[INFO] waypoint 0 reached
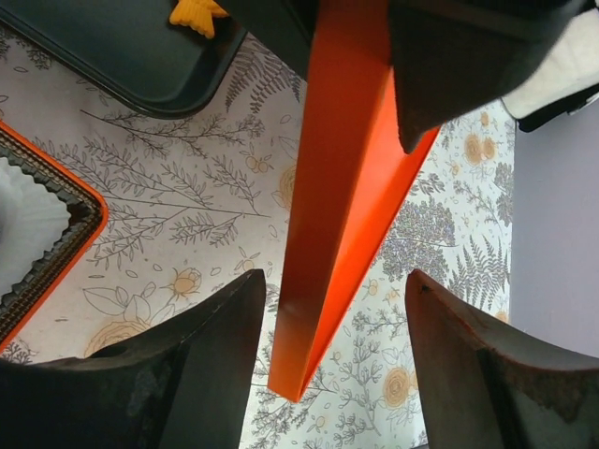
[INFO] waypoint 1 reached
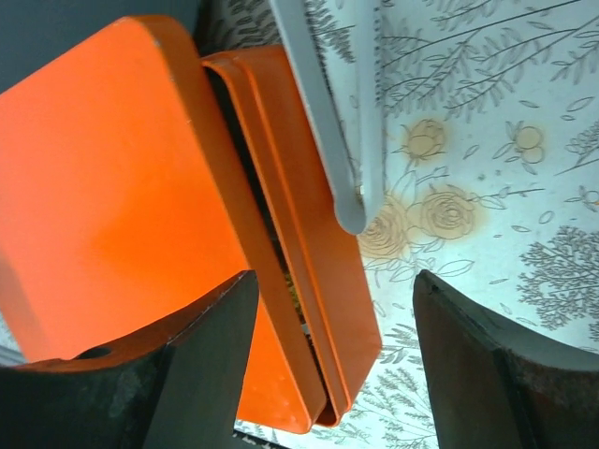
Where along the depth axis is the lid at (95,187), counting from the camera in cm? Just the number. 20.6
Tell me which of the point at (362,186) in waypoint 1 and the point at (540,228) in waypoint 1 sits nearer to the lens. point at (540,228) in waypoint 1
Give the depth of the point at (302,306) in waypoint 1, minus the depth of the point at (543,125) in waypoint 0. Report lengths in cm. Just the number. -41.0
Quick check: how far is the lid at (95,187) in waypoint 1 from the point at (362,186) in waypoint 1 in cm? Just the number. 13.3
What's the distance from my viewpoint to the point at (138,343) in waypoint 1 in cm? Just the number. 8.5
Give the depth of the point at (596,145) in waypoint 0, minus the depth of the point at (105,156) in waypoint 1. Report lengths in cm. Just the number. 34.9
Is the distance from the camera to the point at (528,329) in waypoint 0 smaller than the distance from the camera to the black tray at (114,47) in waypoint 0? no
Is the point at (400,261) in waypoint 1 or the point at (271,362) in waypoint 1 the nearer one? point at (271,362) in waypoint 1
